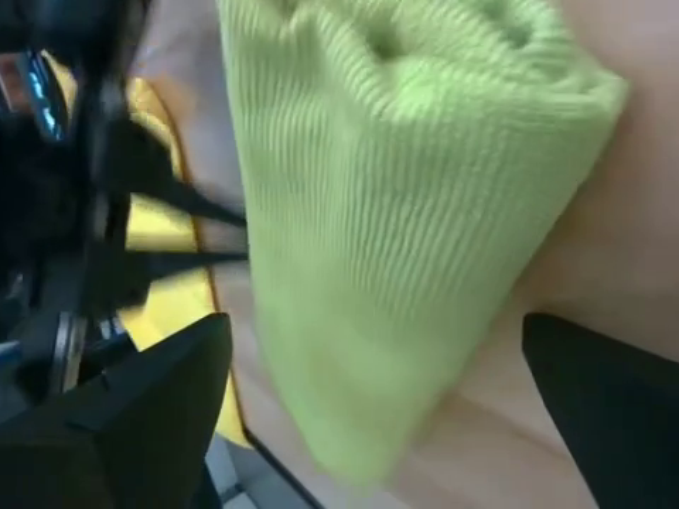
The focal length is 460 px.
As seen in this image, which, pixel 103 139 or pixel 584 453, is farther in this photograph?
pixel 103 139

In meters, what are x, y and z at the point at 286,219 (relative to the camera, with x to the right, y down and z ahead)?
(-0.014, -0.009, 0.120)

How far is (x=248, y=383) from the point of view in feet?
0.928

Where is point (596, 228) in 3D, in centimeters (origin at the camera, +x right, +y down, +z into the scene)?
(4.7, -0.5, 8.4)

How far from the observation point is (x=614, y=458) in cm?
7.9

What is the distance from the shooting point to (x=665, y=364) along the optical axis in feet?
0.252

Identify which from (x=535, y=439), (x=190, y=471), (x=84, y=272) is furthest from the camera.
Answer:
(x=84, y=272)

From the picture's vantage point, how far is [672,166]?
7.1 centimetres

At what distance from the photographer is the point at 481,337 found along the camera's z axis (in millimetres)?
107

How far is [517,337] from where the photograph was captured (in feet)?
0.351

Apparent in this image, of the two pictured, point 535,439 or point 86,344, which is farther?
point 86,344

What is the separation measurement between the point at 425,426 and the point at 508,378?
0.045 meters

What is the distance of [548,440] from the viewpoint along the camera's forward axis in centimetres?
10.8

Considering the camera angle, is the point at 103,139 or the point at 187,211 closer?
the point at 103,139

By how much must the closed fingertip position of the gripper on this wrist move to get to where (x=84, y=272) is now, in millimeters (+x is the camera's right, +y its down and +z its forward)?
(-96, -12, 43)

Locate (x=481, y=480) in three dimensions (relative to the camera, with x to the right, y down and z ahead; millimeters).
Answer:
(41, 66, 133)

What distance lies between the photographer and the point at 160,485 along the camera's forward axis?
74 mm

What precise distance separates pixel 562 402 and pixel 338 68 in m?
0.081

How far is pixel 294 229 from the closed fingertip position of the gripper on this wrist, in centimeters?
3.6

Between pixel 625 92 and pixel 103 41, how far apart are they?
15.2 centimetres

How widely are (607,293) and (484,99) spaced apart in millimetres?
44

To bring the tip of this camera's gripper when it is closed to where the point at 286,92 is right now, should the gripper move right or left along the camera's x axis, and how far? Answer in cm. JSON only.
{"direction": "left", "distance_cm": 2.5}

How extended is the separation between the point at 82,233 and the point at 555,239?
14.2 cm

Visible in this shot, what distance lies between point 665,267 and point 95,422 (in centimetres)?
9.1

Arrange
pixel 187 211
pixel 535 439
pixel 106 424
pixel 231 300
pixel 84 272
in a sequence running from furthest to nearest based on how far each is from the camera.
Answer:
1. pixel 231 300
2. pixel 187 211
3. pixel 84 272
4. pixel 535 439
5. pixel 106 424

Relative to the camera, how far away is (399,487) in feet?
0.571

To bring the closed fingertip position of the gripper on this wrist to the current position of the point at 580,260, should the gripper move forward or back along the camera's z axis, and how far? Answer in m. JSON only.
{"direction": "back", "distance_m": 0.021}
